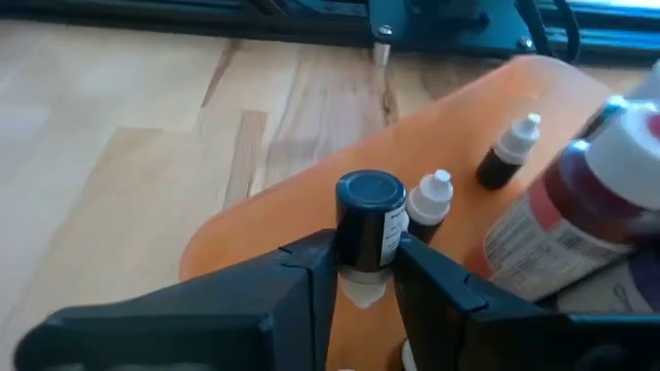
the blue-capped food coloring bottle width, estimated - 18 mm
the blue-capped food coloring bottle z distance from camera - 85 mm
